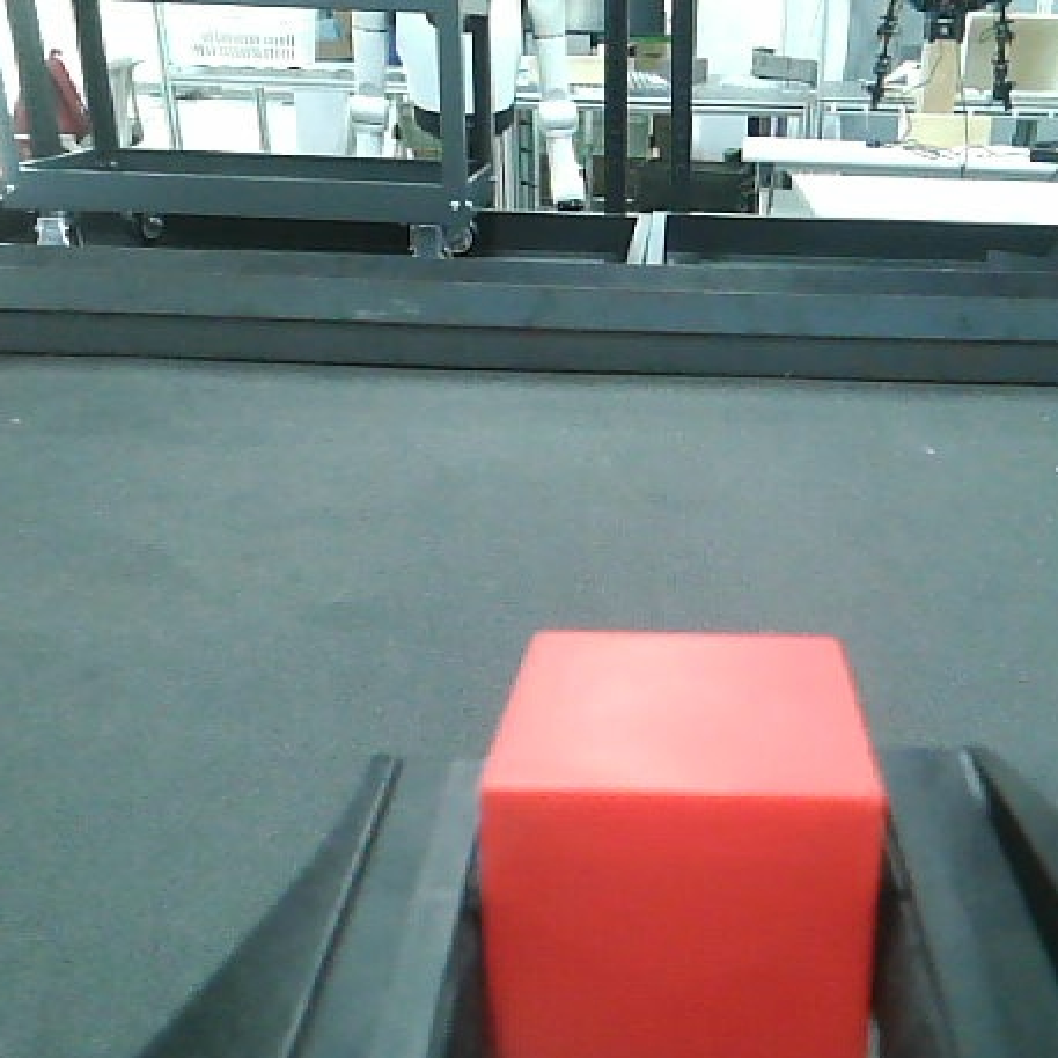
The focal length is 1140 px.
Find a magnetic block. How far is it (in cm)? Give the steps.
Pixel: (684, 804)
Endpoints: (482, 871), (878, 871)
Size in pixels = 878 − 482 = 396 px
True size ≈ 3.1 cm
Depth = focal length × true size / size in pixels = 1140 × 3.1 / 396 = 8.9 cm
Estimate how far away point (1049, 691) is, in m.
0.563
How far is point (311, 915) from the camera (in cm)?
8.6
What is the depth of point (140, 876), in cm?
42.9
